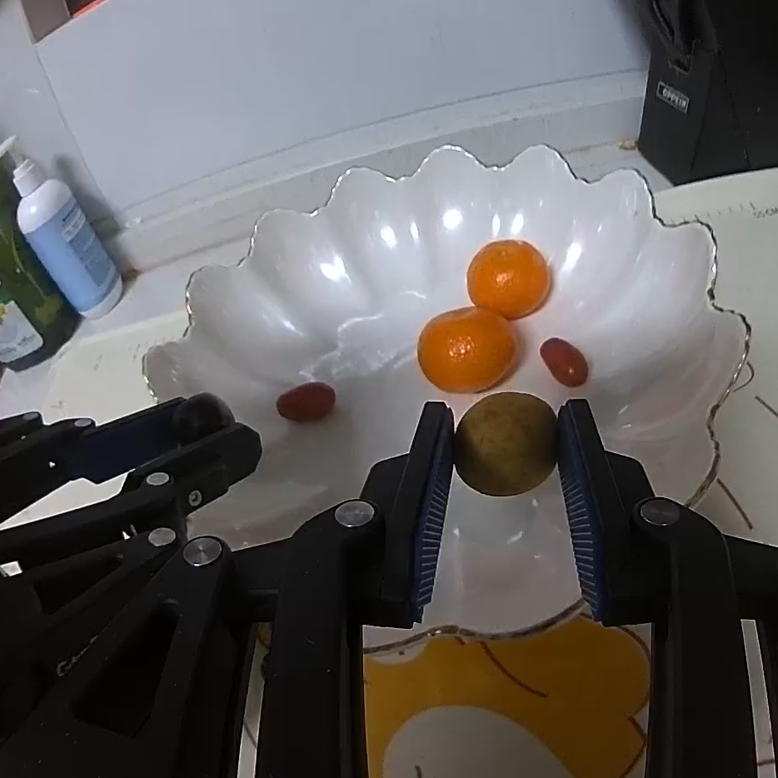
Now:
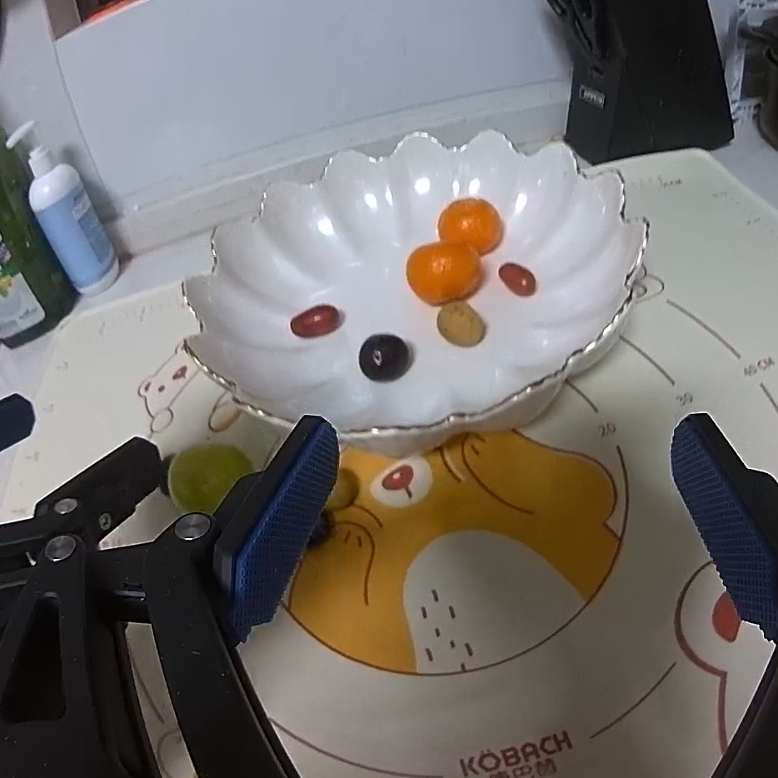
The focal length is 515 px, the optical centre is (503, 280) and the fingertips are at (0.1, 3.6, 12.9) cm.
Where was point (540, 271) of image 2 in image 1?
[595, 353]
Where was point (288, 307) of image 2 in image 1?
[277, 379]
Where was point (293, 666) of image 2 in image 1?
out of view
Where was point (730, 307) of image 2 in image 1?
out of view
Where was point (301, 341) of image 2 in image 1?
[288, 427]
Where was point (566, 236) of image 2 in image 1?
[633, 309]
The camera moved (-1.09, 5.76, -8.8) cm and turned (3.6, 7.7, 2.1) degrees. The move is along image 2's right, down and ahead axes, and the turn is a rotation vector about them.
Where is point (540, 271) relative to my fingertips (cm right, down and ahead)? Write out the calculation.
In image 1: (595, 353)
Lens distortion: small
With the camera's turn undone = (595, 353) rotated by (-3.6, -7.7, -2.1) degrees = (529, 383)
Shift in y = 383 - 271 = 112 px
Pixels from centre = 383 - 280 = 103 px
Depth = (focal length · move down - pixels from centre · move ahead) / shift = (515 · 5.76 - 103 · (-8.8)) / 112 = (2966.4 - (-906.4)) / 112 = 3872.8 / 112 = 34.6 cm
Right of the camera = (x - centre x) · depth / focal length = (540 - 503) · 34.6 / 515 = 2.5 cm
Down from the camera = (y - centre y) · depth / focal length = (271 - 280) · 34.6 / 515 = -0.6 cm
From the fingertips = (right, down, depth) - fingertips = (2.5, -0.6, 34.6) - (0.1, 3.6, 12.9) = (2.4, -4.2, 21.7) cm
Between the fingers? no
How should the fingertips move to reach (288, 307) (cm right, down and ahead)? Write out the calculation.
In image 1: (277, 379)
Lens distortion: large, but it has little effect on this depth
With the camera's turn undone = (277, 379) rotated by (-3.6, -7.7, -2.1) degrees = (189, 432)
Shift in y = 432 - 307 = 125 px
Pixels from centre = 432 - 280 = 152 px
Depth = (focal length · move down - pixels from centre · move ahead) / shift = (515 · 5.76 - 152 · (-8.8)) / 125 = (2966.4 - (-1337.6)) / 125 = 4304 / 125 = 34.4 cm
Right of the camera ≈ -15.4 cm
Down from the camera ≈ 1.9 cm
From the fingertips = (right, down, depth) - fingertips = (-15.4, 1.9, 34.4) - (0.1, 3.6, 12.9) = (-15.5, -1.7, 21.5) cm
Between the fingers? no
